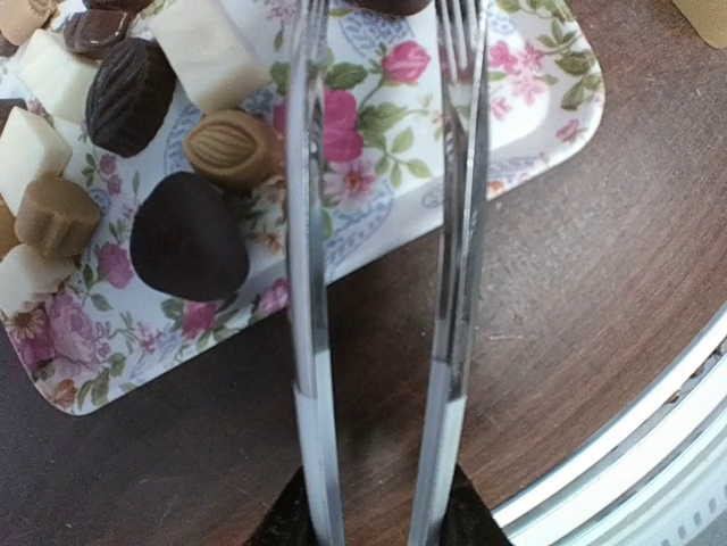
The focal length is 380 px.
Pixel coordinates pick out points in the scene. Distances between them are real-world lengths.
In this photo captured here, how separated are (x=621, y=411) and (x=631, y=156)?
90mm

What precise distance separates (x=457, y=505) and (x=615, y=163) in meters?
0.107

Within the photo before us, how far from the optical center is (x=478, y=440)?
0.390 feet

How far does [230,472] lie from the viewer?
12.4 cm

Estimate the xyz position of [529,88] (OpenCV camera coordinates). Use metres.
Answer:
(0.045, -0.056, 0.094)

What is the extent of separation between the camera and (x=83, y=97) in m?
0.088

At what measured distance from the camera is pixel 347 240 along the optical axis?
0.097m

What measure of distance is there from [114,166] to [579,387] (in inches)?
6.71

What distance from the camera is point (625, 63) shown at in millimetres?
93

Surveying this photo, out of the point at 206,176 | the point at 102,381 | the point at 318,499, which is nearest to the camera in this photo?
the point at 318,499

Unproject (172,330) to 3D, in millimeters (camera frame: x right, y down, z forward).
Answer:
(-63, 14, 108)

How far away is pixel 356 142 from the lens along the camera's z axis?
0.322ft

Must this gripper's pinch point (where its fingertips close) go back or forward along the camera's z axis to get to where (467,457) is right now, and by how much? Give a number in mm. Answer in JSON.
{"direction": "forward", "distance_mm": 27}

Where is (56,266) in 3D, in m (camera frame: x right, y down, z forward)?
(-0.102, -0.006, 0.094)

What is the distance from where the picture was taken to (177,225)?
8.2 cm

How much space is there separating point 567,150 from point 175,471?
17.1 centimetres

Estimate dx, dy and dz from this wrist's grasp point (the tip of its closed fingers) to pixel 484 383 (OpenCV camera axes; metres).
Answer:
(0.034, -0.022, 0.022)

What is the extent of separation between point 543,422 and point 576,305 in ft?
0.138

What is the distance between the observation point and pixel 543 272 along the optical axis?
0.107 metres

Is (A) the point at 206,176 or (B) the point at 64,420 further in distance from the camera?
(B) the point at 64,420

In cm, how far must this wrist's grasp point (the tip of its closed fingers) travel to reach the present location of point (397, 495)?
3.9

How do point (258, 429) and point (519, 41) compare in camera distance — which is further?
point (258, 429)

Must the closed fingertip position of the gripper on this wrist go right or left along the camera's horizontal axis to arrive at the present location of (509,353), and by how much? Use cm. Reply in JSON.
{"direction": "right", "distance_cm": 4.1}

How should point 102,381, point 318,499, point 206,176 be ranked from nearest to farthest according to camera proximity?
point 318,499 < point 206,176 < point 102,381

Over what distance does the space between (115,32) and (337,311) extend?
0.109m

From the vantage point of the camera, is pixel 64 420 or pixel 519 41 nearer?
pixel 519 41

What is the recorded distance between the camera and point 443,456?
0.063m
